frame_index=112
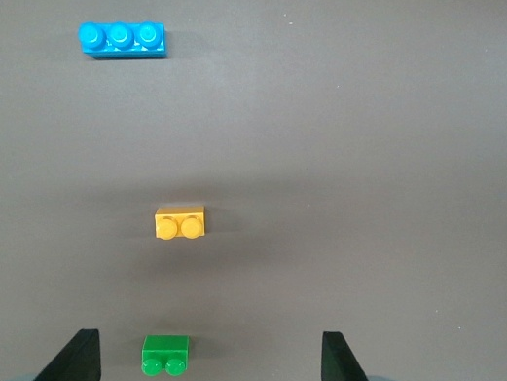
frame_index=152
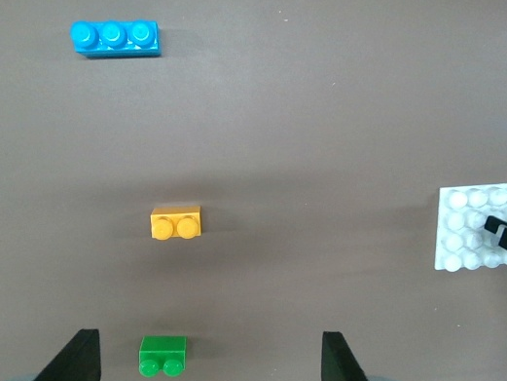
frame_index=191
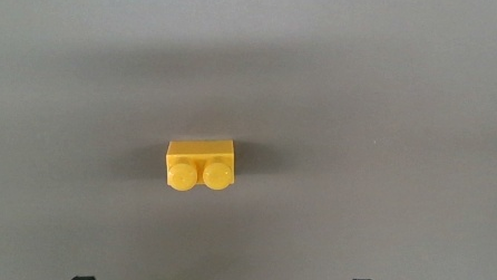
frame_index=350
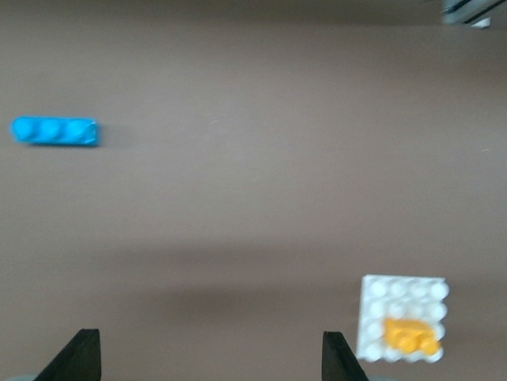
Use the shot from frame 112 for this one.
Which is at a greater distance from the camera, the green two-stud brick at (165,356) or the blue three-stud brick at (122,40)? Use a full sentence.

Of the green two-stud brick at (165,356) and the blue three-stud brick at (122,40), the one farther from the camera is the green two-stud brick.

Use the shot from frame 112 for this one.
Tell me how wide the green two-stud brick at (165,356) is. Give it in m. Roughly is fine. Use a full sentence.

The width across the green two-stud brick at (165,356) works out to 0.06 m.

